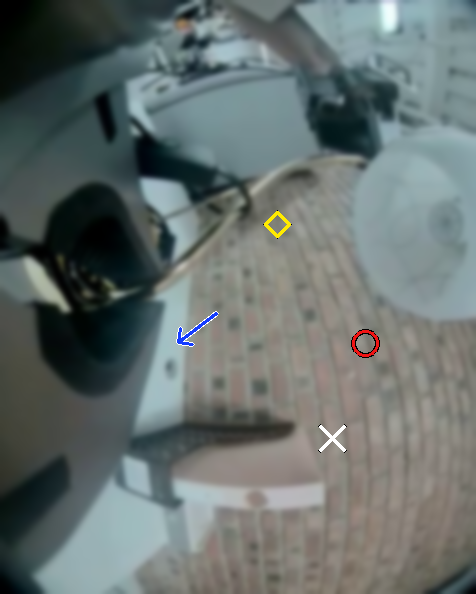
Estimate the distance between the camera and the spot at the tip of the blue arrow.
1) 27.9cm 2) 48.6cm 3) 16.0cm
2

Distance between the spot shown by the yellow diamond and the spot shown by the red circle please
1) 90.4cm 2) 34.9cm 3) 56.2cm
3

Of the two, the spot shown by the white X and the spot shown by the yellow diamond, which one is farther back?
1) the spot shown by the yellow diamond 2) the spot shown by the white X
1

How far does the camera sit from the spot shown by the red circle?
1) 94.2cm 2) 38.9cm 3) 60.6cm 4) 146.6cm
2

